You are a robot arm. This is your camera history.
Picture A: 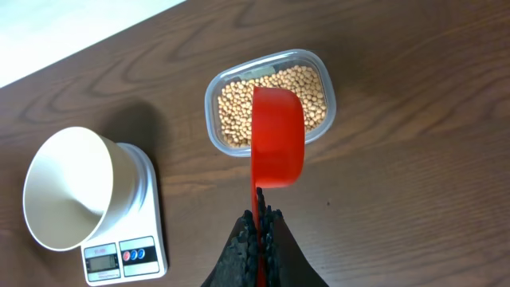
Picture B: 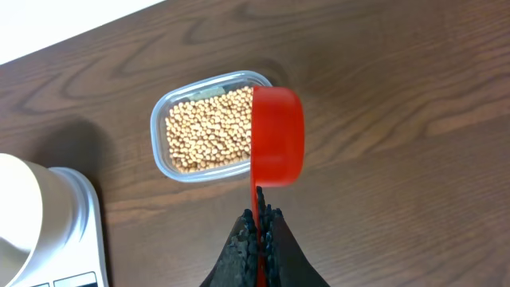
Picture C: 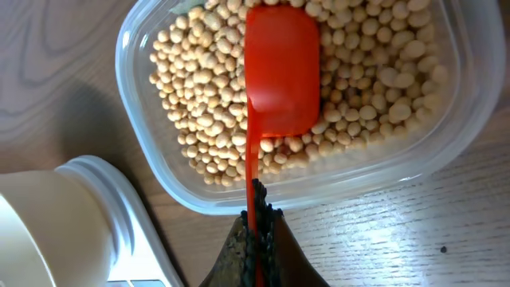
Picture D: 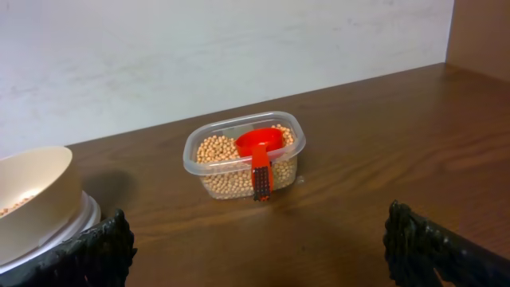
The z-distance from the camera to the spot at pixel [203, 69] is 569 mm.
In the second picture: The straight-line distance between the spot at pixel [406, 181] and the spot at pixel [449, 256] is 94 mm.
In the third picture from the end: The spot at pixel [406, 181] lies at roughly 323 mm from the camera.
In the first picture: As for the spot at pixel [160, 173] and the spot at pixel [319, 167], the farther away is the spot at pixel [160, 173].
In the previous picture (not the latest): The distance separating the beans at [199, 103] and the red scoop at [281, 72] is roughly 62 mm.
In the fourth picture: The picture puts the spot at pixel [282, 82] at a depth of 611 mm.
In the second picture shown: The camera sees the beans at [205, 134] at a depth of 329 mm.
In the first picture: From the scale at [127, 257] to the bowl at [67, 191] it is 146 mm.
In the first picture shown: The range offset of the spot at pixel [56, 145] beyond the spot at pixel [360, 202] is 53 mm.
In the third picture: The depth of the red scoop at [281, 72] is 105 mm.
